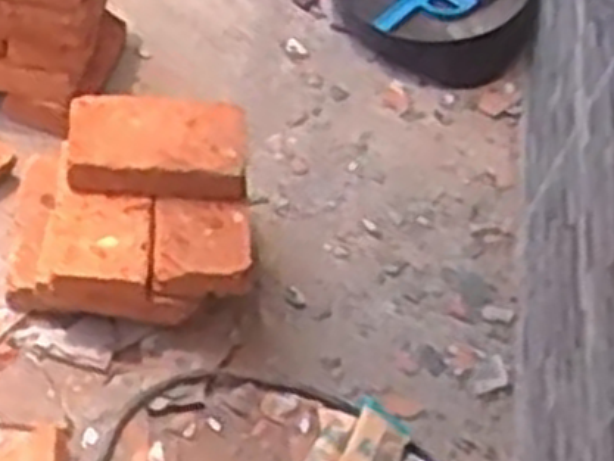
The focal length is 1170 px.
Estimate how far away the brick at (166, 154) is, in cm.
128.3
